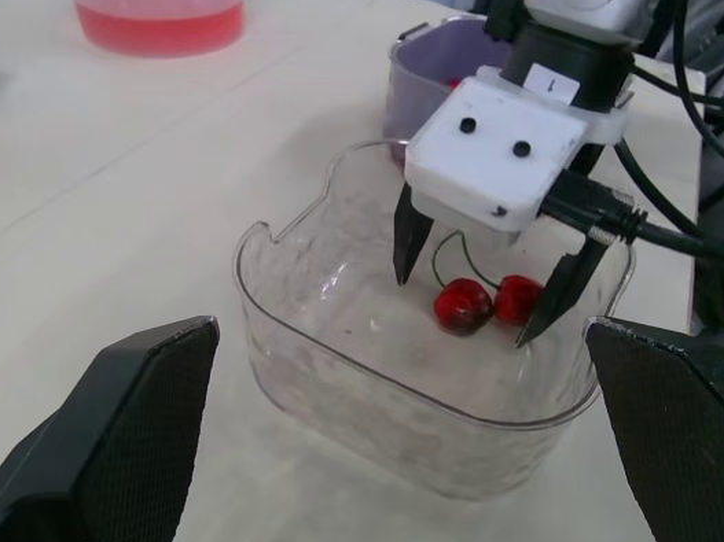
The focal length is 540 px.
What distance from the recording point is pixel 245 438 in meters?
0.231

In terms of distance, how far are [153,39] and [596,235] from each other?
1.543 ft

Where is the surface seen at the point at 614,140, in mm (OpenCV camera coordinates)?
(97, -50, 211)

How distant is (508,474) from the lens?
21.4 centimetres

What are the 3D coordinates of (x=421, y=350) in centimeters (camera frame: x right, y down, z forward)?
(3.0, 4.1, 27.9)

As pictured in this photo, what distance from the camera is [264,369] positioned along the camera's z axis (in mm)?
230

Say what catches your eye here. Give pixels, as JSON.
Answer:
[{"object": "clear bowl", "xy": [323, 376]}]

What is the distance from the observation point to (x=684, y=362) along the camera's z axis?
73 mm

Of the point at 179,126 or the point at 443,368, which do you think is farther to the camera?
the point at 179,126

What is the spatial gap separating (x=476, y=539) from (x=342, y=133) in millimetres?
320

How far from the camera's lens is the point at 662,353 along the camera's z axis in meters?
0.078

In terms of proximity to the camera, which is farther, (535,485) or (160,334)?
(535,485)

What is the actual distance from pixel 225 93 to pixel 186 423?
439 millimetres

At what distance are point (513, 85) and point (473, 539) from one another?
177 millimetres

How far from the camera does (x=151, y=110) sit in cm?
44.1

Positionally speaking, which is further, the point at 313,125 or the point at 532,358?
the point at 313,125

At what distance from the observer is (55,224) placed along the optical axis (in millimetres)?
325

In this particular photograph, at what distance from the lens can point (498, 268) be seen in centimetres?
32.6
